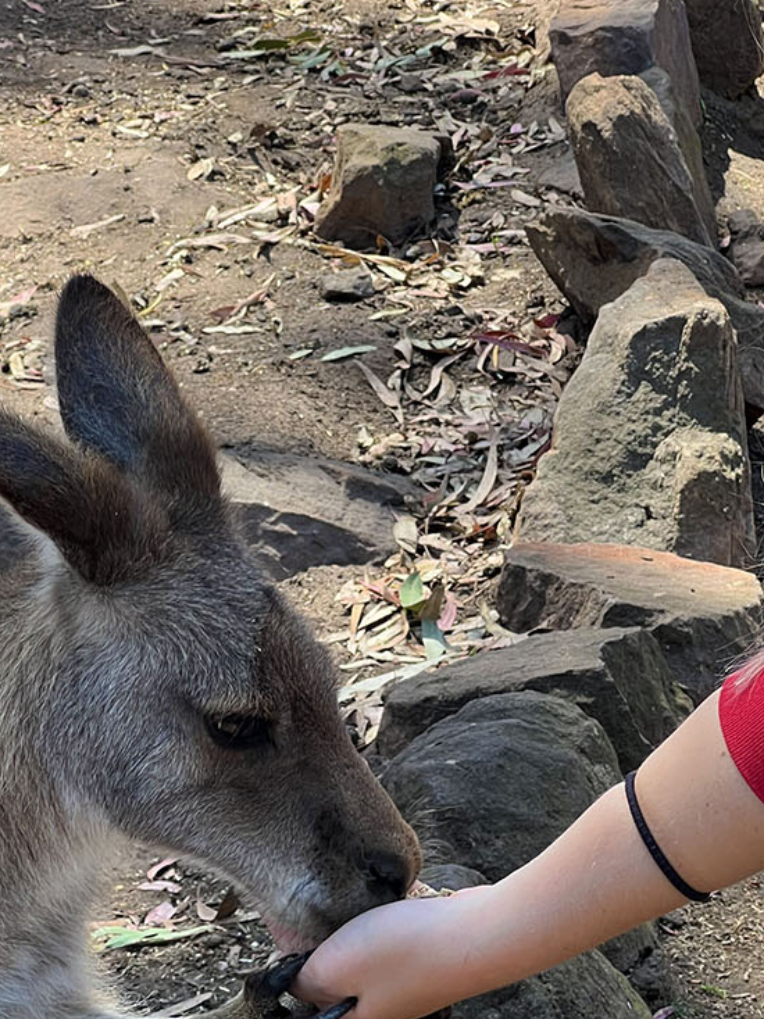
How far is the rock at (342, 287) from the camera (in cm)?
562.9
